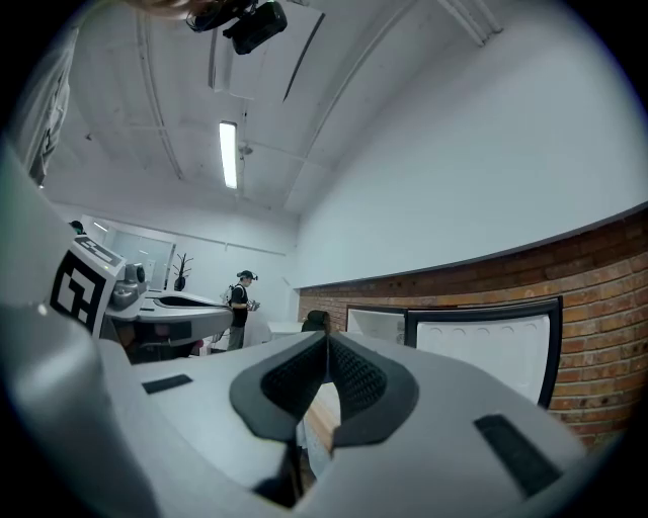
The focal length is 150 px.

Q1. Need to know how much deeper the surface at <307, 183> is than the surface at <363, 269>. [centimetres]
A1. Approx. 133 cm

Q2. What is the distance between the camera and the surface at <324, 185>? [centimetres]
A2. Approx. 241 cm

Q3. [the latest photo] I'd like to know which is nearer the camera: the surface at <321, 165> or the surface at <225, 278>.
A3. The surface at <321, 165>

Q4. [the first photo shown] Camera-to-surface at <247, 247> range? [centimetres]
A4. Approx. 291 cm

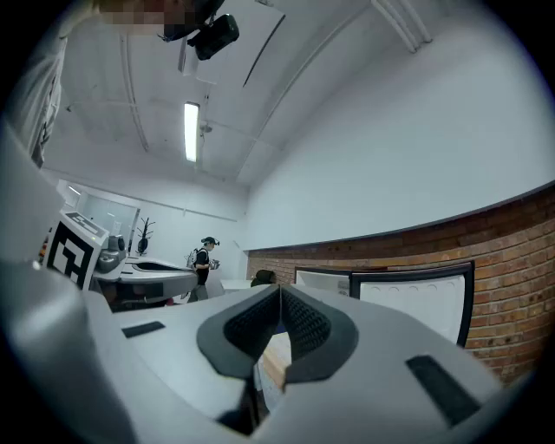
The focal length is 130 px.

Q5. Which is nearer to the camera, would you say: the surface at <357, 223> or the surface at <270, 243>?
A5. The surface at <357, 223>

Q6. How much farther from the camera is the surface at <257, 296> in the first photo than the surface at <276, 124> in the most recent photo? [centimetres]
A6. 111 cm

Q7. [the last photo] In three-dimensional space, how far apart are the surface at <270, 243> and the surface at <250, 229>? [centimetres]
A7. Approx. 108 cm

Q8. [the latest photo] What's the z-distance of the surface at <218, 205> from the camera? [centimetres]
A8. Approx. 300 cm

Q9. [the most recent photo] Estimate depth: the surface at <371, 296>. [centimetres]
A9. Approx. 34 cm

